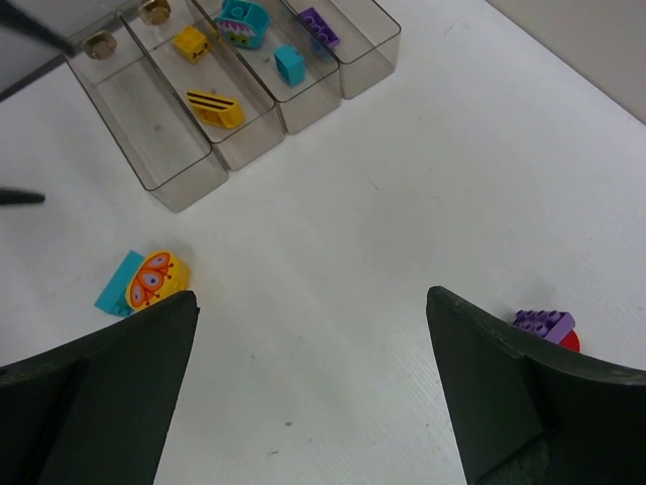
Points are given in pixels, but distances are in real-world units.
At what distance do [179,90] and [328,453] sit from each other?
440 millimetres

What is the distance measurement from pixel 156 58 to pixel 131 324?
50.6 cm

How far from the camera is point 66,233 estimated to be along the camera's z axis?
443 millimetres

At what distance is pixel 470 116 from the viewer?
0.45 metres

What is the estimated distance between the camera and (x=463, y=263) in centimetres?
39.9

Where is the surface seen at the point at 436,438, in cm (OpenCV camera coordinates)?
(10.0, 17.2, 35.4)

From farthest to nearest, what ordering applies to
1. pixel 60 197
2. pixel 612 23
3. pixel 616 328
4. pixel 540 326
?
pixel 60 197
pixel 612 23
pixel 616 328
pixel 540 326

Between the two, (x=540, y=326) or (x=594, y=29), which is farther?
(x=594, y=29)

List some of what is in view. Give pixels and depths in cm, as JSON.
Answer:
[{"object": "purple-on-red lego", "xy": [545, 325], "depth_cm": 31.0}]

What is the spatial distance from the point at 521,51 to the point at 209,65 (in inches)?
14.92

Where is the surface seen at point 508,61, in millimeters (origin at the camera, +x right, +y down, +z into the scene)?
(216, -217, 466)

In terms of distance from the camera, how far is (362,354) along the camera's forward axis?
1.248ft

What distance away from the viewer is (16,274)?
43.3cm

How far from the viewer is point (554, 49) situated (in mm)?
462

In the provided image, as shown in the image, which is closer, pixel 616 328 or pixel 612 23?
pixel 616 328

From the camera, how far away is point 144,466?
10.6 centimetres

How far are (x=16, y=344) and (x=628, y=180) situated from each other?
0.66m

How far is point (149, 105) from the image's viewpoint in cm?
48.6
